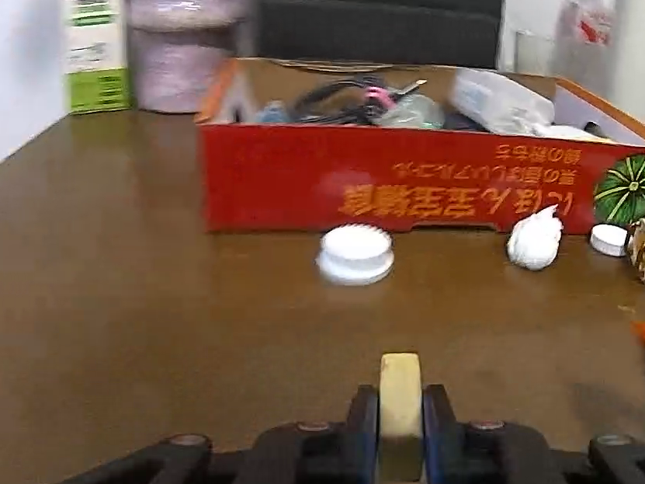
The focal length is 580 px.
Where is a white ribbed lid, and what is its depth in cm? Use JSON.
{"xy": [355, 255], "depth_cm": 31.3}
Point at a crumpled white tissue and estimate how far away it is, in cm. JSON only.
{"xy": [533, 242], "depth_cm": 34.2}
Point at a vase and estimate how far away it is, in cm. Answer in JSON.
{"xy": [186, 1], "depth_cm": 51.3}
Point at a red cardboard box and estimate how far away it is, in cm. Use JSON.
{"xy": [431, 192], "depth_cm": 35.9}
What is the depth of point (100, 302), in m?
0.278
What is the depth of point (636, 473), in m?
0.079
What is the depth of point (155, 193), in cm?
39.7
